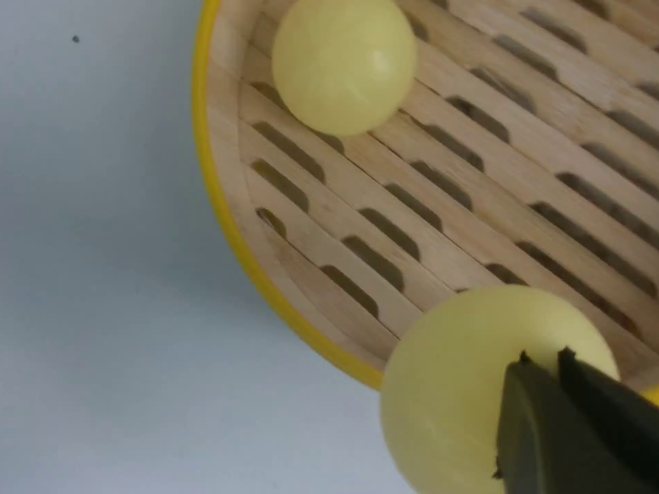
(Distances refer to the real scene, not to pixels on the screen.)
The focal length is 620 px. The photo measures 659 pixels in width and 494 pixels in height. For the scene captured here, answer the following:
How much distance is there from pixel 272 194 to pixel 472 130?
8.8cm

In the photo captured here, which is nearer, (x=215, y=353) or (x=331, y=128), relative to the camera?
(x=331, y=128)

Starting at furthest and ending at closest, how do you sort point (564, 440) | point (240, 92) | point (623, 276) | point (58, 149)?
point (58, 149) → point (240, 92) → point (623, 276) → point (564, 440)

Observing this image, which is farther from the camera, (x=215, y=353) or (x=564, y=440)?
(x=215, y=353)

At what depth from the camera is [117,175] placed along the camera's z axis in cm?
34.9

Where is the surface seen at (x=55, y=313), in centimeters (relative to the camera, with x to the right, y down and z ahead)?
(-15.7, 3.8, 35.1)

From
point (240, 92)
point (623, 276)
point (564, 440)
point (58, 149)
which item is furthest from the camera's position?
point (58, 149)

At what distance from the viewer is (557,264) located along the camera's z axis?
24.7cm

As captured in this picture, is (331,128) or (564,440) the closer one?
(564,440)

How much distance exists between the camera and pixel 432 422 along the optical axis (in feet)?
0.39

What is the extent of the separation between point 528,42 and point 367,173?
8.2cm

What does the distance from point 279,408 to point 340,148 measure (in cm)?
13.2

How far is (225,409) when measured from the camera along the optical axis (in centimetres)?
31.6

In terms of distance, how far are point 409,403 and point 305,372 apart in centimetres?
18.6

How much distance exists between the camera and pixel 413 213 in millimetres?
262

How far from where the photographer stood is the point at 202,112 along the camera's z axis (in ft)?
0.84

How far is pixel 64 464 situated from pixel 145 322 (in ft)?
0.31

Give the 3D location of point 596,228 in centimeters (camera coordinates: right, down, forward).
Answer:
(10.2, -0.7, 24.5)

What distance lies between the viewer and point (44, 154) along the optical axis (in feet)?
1.20

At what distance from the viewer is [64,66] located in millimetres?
367

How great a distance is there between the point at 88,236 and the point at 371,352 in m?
0.19

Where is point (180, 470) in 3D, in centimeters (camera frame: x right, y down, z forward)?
(-7.8, 11.6, 31.9)

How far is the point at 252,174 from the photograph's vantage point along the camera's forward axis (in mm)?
274
